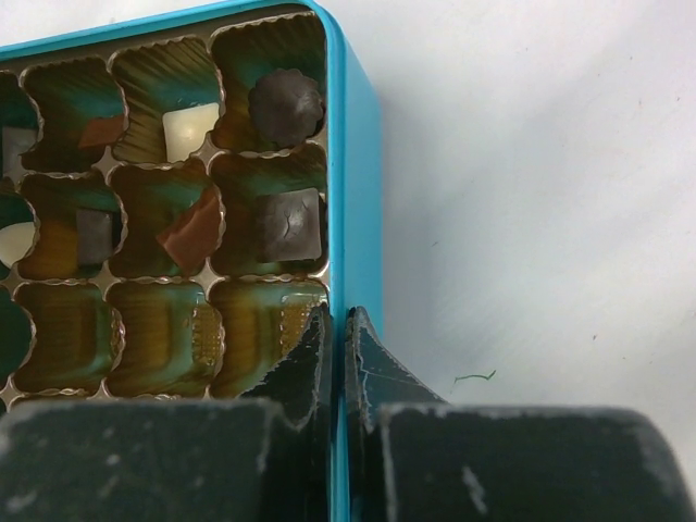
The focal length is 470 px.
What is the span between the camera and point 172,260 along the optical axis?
0.607ft

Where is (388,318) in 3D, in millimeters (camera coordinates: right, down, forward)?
(17, 24, 194)

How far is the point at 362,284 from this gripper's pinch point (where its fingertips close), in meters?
0.01

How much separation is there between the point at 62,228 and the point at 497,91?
0.19 meters

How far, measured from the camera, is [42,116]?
187mm

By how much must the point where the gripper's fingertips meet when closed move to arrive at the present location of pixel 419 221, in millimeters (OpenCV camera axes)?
(31, -33, 43)

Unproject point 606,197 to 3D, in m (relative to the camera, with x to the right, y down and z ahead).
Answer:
(0.097, -0.024, 0.175)

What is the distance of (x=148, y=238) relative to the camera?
0.602 feet

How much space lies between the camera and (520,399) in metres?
0.18

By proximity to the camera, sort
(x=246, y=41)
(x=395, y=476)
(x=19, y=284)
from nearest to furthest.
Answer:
(x=395, y=476), (x=246, y=41), (x=19, y=284)

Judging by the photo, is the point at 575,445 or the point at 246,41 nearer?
the point at 575,445

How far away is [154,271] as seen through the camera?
7.25 inches

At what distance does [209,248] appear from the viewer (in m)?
0.18

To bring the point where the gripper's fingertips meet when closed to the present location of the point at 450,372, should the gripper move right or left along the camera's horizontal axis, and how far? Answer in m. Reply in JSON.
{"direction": "right", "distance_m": 0.043}

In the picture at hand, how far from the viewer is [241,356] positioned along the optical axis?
0.578 ft

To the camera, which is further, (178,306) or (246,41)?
(178,306)

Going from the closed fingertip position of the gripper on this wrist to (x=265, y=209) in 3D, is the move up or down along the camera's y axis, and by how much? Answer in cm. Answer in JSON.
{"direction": "up", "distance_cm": 3.7}

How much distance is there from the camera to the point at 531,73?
0.603 ft

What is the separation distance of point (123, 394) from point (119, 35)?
0.431 feet

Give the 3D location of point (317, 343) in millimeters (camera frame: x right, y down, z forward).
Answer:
(-7, 19, 107)

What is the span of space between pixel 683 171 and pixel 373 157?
112 mm

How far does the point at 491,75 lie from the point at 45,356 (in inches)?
8.30

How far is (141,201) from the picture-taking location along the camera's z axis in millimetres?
182

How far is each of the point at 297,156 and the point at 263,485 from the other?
0.465 feet

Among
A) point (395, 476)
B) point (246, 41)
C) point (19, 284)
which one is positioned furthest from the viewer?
point (19, 284)

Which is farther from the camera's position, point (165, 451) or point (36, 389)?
point (36, 389)

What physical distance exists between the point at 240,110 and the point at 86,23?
0.450ft
